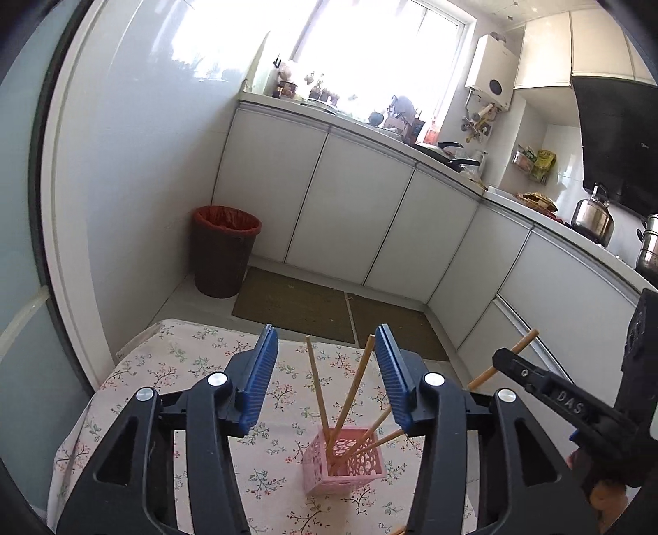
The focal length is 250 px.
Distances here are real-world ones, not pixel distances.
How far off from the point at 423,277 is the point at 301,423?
42.52 inches

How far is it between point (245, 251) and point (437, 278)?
96.9 cm

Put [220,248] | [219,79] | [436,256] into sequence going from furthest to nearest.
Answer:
1. [436,256]
2. [220,248]
3. [219,79]

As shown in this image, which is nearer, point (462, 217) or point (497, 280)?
point (497, 280)

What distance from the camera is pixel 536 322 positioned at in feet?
2.104

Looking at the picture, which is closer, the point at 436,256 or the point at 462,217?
the point at 462,217

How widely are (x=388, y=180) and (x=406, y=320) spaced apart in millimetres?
711

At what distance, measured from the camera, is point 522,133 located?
1100 mm

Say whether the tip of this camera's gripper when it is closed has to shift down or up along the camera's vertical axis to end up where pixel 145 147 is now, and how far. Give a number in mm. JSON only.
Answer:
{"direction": "up", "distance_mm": 304}

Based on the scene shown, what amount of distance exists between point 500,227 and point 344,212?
0.705 m

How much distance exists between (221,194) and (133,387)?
2.954 ft

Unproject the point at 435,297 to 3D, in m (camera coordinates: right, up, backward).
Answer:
(0.574, -0.151, -1.285)

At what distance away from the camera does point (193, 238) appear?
0.920 m

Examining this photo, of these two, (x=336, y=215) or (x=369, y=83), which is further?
(x=369, y=83)

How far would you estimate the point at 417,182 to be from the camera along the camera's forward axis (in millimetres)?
1030

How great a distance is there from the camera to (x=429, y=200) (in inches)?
42.14

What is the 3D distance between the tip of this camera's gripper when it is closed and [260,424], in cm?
29.6

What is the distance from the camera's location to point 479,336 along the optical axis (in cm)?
89.8

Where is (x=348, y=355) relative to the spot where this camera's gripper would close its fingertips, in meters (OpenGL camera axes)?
(0.041, -0.145, -0.381)

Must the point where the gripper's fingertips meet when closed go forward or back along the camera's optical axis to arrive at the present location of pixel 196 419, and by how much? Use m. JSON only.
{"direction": "back", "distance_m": 0.073}

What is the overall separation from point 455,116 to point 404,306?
1.331 m

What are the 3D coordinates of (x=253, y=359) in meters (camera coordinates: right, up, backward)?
(-0.030, -0.035, -0.093)

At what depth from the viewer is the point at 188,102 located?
48.6 centimetres

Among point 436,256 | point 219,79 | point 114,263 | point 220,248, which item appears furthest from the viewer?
point 436,256

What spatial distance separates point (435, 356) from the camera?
1.077 m

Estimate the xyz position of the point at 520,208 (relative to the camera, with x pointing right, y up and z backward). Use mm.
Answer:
(773, 250, -794)

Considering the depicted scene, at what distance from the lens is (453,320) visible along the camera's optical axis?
109.9 centimetres
